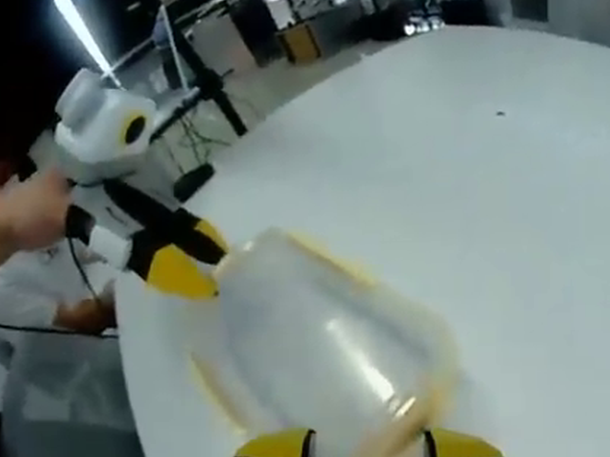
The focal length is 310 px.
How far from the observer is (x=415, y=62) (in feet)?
1.96

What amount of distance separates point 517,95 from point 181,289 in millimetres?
483

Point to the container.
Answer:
(326, 335)

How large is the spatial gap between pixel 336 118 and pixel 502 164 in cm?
30.7

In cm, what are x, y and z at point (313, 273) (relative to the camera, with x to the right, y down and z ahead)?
(0.7, 4.1, 27.9)

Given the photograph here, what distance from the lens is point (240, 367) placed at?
0.25 metres

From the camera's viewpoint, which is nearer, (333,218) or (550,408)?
(550,408)

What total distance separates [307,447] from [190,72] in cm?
92.3

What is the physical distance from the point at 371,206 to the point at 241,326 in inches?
6.87

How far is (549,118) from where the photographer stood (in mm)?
290

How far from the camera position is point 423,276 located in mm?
228

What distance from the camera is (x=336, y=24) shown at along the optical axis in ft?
12.97

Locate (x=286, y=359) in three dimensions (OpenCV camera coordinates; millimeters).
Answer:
(-17, 102, 229)

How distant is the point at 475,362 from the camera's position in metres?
0.16

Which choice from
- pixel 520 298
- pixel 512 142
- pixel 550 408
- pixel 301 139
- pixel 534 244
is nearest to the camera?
pixel 550 408

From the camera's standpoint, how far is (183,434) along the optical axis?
233mm

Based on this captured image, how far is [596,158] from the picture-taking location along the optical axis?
21.7 cm

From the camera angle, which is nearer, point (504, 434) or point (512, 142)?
point (504, 434)
